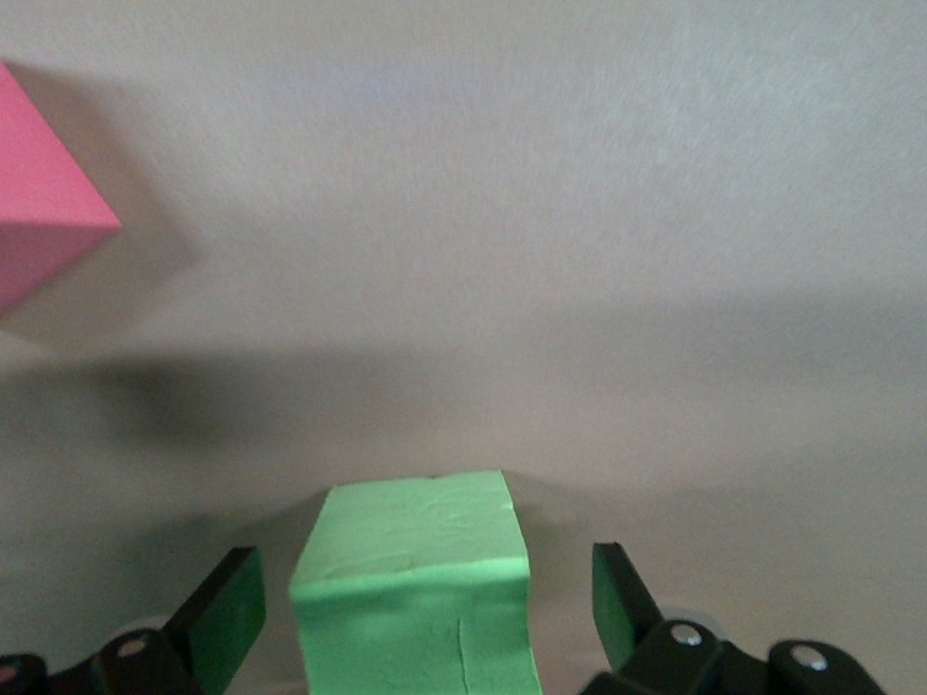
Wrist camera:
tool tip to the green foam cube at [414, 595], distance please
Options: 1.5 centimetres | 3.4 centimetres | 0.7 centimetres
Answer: 3.4 centimetres
